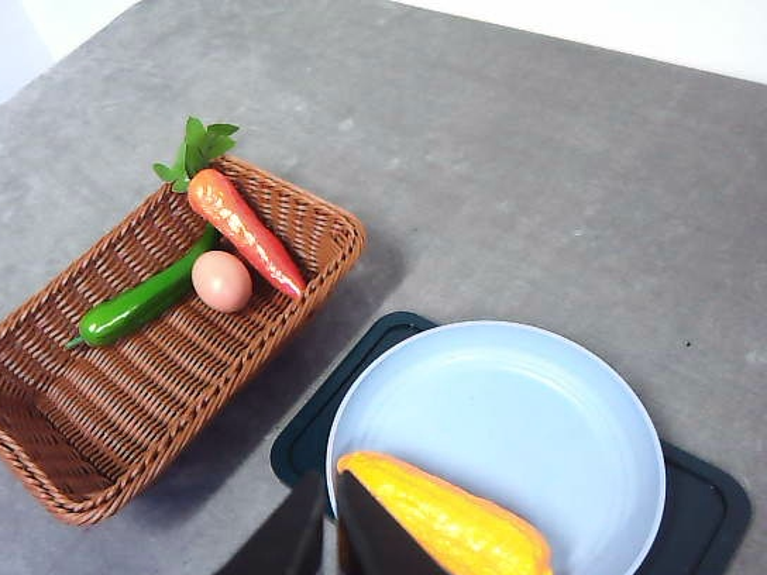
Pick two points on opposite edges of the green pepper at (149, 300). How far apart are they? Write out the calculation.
Actual size ≈ 2.9 cm
Edge pixels: (138, 284), (160, 314)
Size in pixels = √((160 − 138)² + (314 − 284)²) = 37 px
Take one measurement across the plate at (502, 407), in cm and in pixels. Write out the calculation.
Actual size ≈ 19.7 cm
Edge pixels: (365, 370), (649, 549)
Size in pixels = √((649 − 365)² + (549 − 370)²) = 336 px
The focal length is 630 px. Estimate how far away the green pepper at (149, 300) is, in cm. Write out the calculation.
Depth = focal length × actual size / size in pixels = 630 × 2.9 / 37 = 49.4 cm
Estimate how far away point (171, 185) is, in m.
0.534
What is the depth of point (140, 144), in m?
0.696
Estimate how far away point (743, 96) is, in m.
0.560
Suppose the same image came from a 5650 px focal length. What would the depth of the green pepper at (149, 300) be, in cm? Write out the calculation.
Depth = focal length × actual size / size in pixels = 5650 × 2.9 / 37 = 442.8 cm
